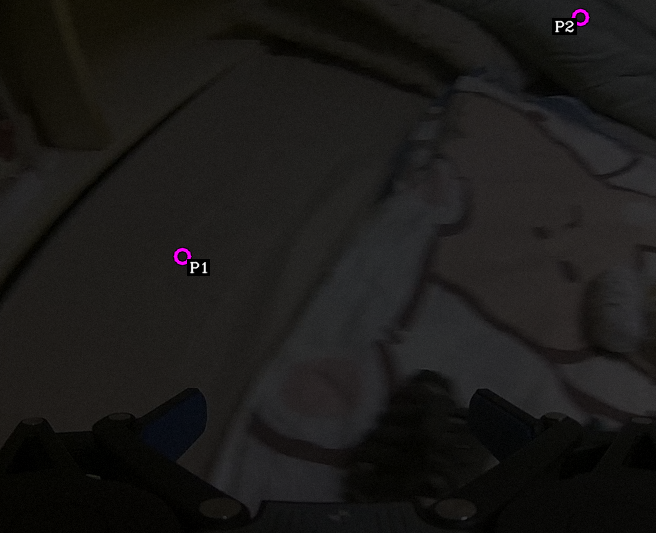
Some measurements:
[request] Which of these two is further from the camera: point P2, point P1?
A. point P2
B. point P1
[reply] A
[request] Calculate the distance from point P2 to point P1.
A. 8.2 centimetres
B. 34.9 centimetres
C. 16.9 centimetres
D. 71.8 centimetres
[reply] D
